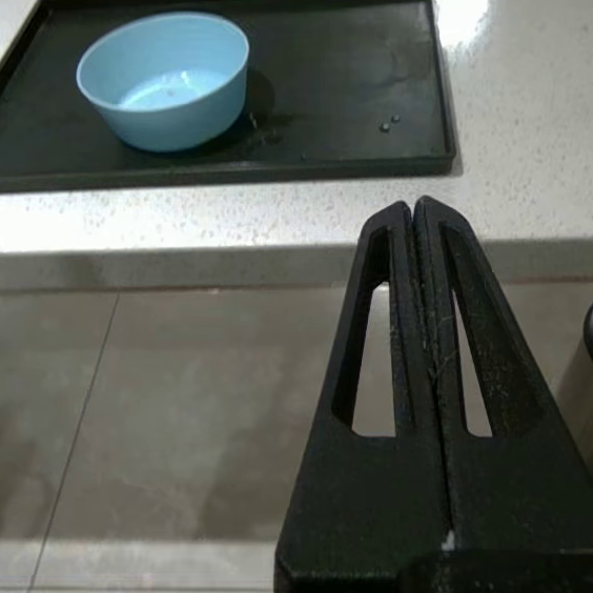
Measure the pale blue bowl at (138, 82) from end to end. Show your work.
True size ≈ 12.2 cm
Edge pixels: (77, 82), (245, 82)
Apparent size = 245 − 77 = 168 px
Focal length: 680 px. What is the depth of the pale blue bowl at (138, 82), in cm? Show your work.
Distance from the camera = focal length × true size / apparent size = 680 × 12.2 / 168 = 49.4 cm
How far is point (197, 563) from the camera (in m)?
1.11
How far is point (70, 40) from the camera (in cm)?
58.3
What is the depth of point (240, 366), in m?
1.35
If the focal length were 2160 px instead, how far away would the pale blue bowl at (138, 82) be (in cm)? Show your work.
Distance from the camera = focal length × true size / apparent size = 2160 × 12.2 / 168 = 156.9 cm
